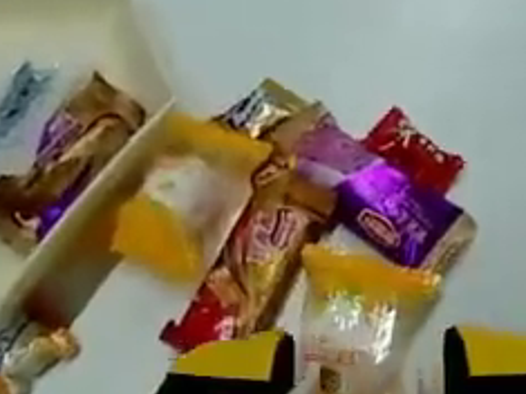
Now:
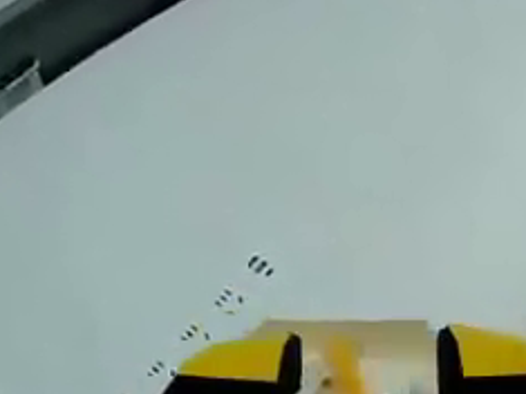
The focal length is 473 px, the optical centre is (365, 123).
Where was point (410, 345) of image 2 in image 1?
out of view
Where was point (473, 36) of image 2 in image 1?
out of view
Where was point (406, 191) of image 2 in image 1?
out of view
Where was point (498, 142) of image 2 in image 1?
out of view
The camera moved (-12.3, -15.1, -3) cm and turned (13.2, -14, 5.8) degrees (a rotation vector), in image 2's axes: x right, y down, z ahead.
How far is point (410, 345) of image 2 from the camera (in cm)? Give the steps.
In image 1: out of view, so can't triangulate
Estimated depth ~ 29.5 cm
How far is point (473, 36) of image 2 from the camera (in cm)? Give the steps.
In image 1: out of view, so can't triangulate
Estimated depth ~ 65.2 cm
